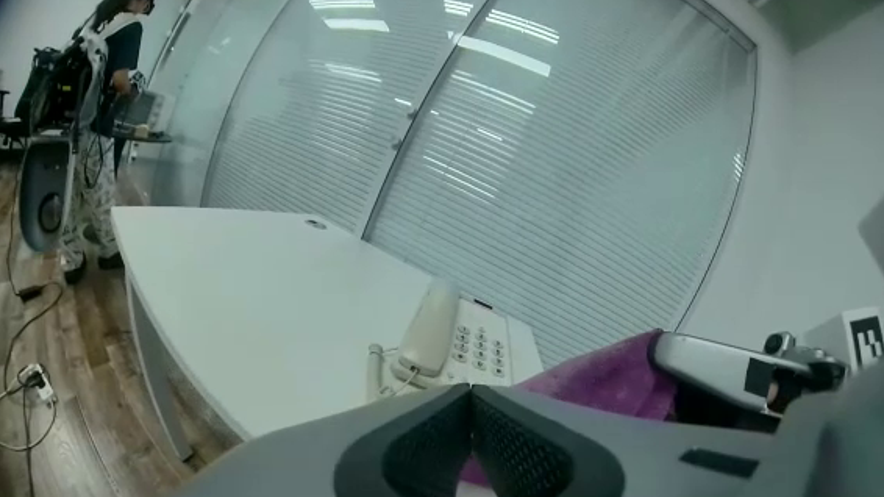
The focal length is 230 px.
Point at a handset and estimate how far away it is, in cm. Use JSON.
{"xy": [425, 349], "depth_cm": 27.0}
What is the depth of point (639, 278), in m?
0.65
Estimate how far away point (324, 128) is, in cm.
70.4
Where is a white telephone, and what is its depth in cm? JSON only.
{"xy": [456, 341], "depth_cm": 33.0}
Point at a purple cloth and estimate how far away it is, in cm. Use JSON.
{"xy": [616, 380], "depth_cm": 13.0}
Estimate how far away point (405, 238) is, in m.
0.74
